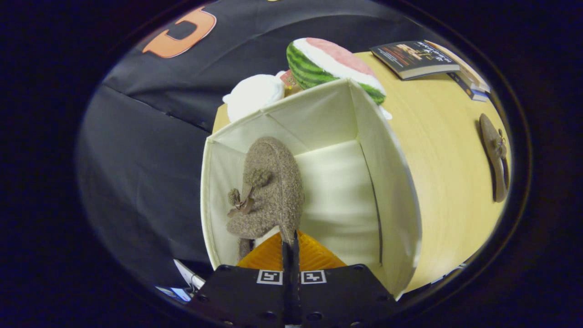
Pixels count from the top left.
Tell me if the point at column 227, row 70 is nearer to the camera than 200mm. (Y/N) N
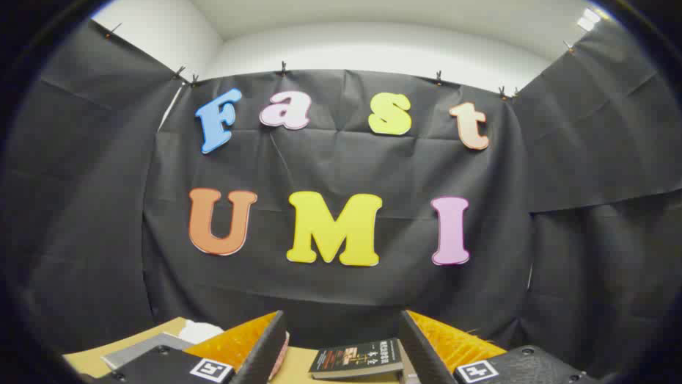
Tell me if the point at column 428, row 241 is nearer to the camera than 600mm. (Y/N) N
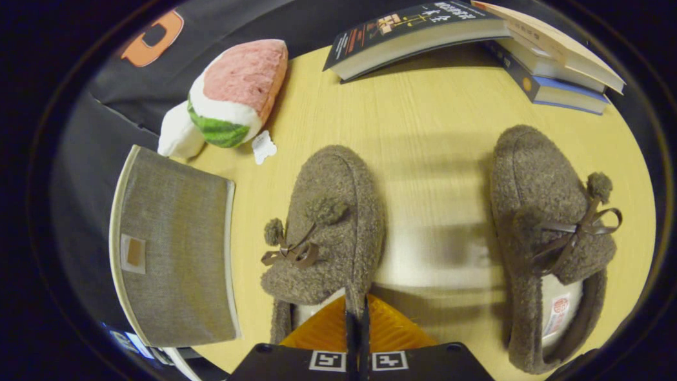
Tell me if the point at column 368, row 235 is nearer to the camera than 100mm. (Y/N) N
